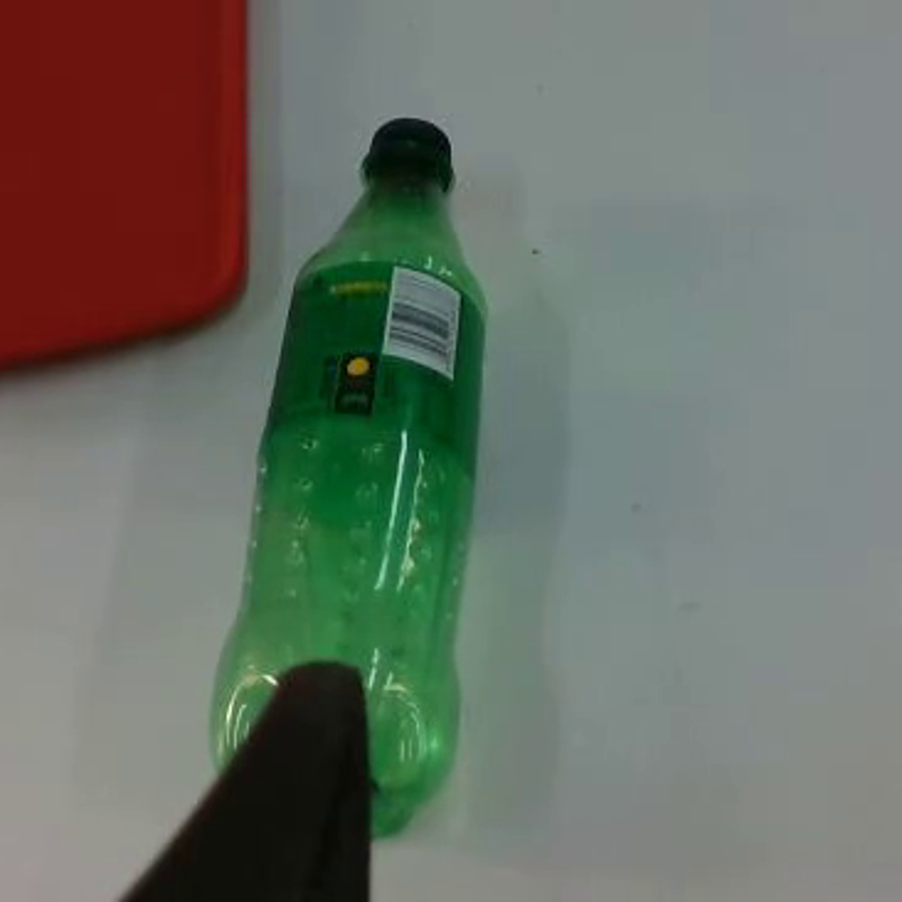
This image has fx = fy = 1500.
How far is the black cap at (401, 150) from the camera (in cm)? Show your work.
True span ≈ 2.8 cm
Endpoints: (370, 146), (448, 156)
Span in the image = √((448 − 370)² + (156 − 146)²) = 79 px
Depth = focal length × true span ÷ span in the image = 1500 × 2.8 ÷ 79 = 53.2 cm
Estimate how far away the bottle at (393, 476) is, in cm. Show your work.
True span ≈ 6.0 cm
Endpoints: (259, 456), (471, 488)
Span in the image = √((471 − 259)² + (488 − 456)²) = 214 px
Depth = focal length × true span ÷ span in the image = 1500 × 6.0 ÷ 214 = 42.1 cm
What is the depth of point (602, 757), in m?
0.411
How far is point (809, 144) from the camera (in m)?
0.559
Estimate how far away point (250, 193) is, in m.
0.555
